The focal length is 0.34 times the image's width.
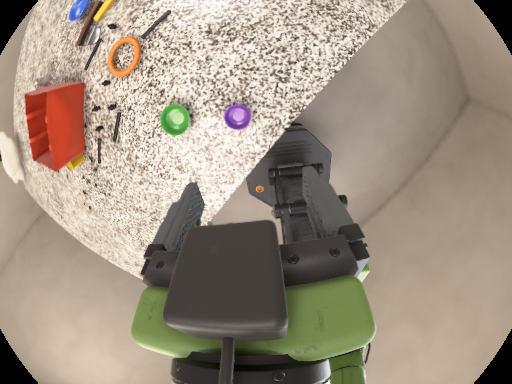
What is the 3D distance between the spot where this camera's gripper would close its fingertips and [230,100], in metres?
0.266

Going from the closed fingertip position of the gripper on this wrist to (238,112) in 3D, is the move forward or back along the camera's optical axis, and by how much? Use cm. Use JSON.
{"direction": "forward", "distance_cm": 18.8}

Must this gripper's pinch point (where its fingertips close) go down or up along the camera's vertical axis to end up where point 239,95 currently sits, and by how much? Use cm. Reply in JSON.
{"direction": "up", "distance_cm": 20.0}

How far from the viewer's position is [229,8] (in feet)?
0.697

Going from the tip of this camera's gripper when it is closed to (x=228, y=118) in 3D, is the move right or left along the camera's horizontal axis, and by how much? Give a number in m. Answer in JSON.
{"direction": "left", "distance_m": 0.054}

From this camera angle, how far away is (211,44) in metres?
0.261

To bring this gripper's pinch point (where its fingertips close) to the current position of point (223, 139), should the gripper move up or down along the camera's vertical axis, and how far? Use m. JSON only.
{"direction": "up", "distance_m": 0.117}

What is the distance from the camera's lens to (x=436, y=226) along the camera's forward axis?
34.87 inches

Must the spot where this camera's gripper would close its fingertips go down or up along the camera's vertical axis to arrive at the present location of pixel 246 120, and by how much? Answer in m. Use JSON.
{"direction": "up", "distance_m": 0.149}

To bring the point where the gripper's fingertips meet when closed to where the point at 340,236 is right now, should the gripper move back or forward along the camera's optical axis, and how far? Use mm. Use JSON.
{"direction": "back", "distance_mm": 88}

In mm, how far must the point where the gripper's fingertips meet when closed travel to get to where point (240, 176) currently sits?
291

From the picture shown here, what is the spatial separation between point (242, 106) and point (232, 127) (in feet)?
0.164

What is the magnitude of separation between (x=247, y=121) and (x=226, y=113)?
0.157 feet

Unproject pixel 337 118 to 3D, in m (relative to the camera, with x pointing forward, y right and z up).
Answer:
(1.046, 0.564, 0.508)

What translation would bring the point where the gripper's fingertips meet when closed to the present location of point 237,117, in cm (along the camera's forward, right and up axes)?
(19.4, -3.5, 15.6)

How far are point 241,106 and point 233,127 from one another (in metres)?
0.048

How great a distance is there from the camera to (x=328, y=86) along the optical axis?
0.923m

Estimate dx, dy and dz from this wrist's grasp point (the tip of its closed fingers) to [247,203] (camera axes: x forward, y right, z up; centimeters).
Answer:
(129.1, -6.6, -10.0)

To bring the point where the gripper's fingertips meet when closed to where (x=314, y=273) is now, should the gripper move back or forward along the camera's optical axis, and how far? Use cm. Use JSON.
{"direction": "back", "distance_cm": 10.0}

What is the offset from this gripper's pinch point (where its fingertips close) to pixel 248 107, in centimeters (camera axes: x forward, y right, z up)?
(18.9, -1.1, 17.8)
